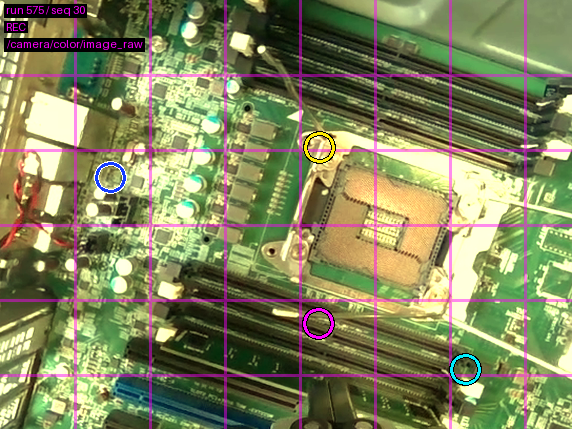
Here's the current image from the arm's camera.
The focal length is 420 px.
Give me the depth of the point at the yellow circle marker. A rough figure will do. 20cm
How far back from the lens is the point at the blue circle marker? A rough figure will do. 21cm
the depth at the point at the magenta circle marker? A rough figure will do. 20cm
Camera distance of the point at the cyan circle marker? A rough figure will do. 20cm
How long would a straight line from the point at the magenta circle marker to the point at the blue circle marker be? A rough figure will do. 13cm
